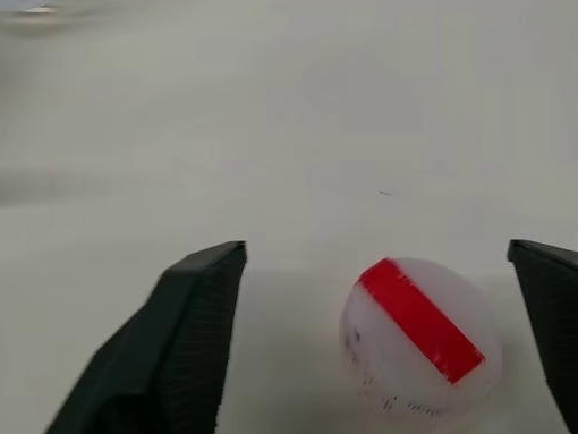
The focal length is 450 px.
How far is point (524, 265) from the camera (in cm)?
9.0
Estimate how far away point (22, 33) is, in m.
0.179
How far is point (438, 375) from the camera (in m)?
0.087
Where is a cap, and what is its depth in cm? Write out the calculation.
Pixel: (422, 334)
Endpoints: (342, 338), (498, 338)
Span in the image = 498 − 342 = 156 px
Real span ≈ 3.3 cm
Distance = focal length × real span ÷ span in the image = 450 × 3.3 ÷ 156 = 9.5 cm
